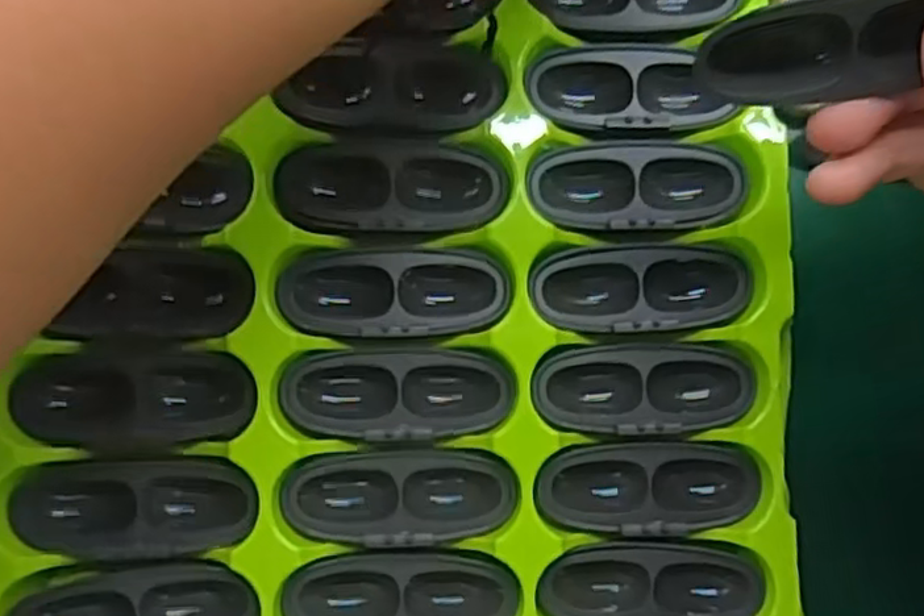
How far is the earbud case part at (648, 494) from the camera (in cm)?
25.1
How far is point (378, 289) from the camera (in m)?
0.24
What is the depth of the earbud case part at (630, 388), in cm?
25.2
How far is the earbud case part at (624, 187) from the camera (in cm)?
25.2
